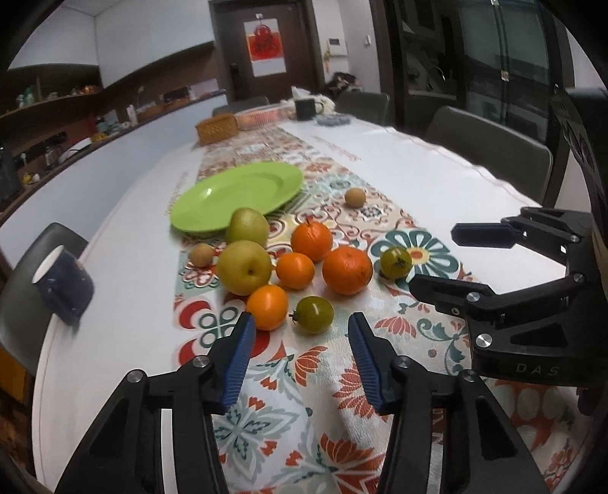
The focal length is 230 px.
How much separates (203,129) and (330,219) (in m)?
0.78

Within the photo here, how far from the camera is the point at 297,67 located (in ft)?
5.93

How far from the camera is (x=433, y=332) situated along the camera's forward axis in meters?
0.15

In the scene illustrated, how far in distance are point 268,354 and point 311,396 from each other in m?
0.05

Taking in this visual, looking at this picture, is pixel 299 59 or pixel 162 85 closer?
pixel 162 85

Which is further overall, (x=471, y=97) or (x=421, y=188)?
(x=471, y=97)

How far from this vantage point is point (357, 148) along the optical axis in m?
0.49

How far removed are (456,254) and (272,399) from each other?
0.731ft

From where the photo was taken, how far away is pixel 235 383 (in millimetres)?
80

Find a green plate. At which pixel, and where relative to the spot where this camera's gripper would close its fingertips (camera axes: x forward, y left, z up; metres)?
(238,193), offset (0.237, 0.105, 0.142)

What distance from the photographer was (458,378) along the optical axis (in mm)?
63

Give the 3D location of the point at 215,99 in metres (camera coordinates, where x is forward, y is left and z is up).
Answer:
(1.484, 0.700, 1.292)

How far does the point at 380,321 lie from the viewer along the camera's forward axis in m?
0.17

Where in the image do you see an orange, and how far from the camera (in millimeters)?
(267,307), 167 millimeters

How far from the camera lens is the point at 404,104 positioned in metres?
1.53

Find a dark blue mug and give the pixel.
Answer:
[63, 283]

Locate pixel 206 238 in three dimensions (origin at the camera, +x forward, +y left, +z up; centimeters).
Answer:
(29.3, 12.7, 2.7)

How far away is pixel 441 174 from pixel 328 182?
0.718 feet

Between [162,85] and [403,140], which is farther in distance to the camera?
[162,85]

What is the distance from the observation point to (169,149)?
1597 mm
